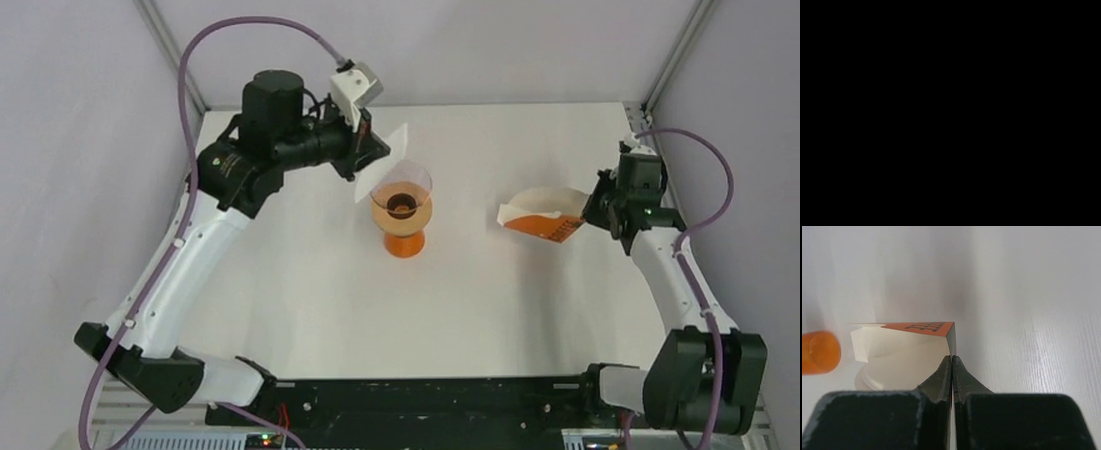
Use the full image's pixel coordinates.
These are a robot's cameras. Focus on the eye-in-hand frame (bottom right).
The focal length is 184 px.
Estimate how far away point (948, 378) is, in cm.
9.8
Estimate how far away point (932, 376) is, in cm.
10.0
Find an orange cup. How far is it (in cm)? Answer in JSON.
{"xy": [819, 352], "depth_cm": 33.7}
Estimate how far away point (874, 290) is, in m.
0.34
